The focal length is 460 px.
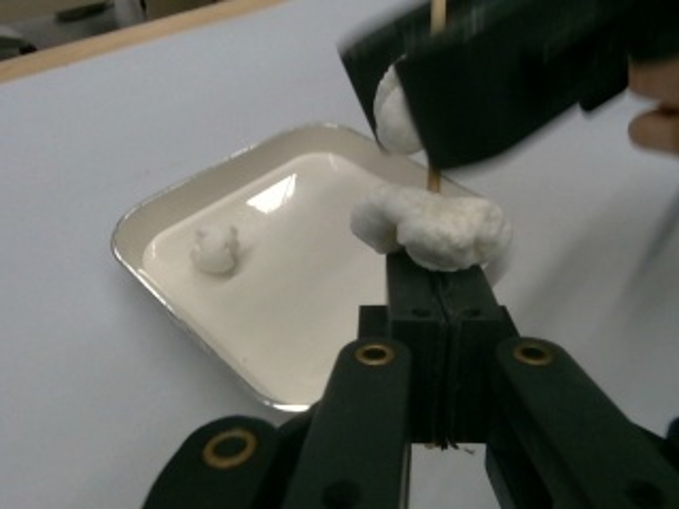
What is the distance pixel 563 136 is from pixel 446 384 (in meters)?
0.29

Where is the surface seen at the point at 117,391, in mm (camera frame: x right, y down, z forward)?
(-87, 54, 189)

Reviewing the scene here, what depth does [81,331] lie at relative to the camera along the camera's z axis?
8.27 inches

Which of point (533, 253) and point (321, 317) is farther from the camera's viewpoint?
point (533, 253)

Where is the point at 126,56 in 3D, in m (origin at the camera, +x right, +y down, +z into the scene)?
(-0.178, -0.167, 0.402)

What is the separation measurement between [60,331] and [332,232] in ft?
0.43

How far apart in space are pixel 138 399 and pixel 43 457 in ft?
0.11

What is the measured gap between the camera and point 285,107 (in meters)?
0.34

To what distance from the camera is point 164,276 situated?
8.98 inches

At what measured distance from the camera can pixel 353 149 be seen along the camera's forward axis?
0.28 meters

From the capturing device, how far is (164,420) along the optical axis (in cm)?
18.0

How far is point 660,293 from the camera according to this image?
0.701 ft

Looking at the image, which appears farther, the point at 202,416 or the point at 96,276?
the point at 96,276

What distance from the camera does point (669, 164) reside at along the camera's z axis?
0.29 metres

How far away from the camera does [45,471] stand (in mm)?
169

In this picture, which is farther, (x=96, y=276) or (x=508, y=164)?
(x=508, y=164)

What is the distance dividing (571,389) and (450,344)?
0.02 metres

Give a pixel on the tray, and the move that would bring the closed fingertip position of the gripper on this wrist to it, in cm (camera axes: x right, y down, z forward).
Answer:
(175, 308), offset (-9.2, 1.6, 9.9)
